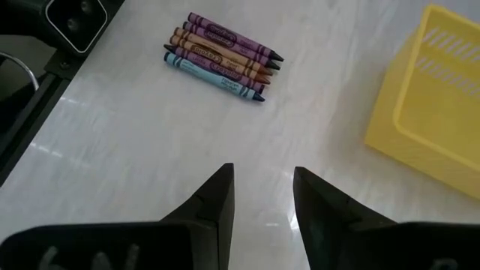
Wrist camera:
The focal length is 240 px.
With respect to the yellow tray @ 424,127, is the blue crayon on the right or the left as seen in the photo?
Left.
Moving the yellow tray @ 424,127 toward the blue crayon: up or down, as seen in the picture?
Up.
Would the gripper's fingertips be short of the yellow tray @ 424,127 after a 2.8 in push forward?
Yes.
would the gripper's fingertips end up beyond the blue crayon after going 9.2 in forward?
Yes.
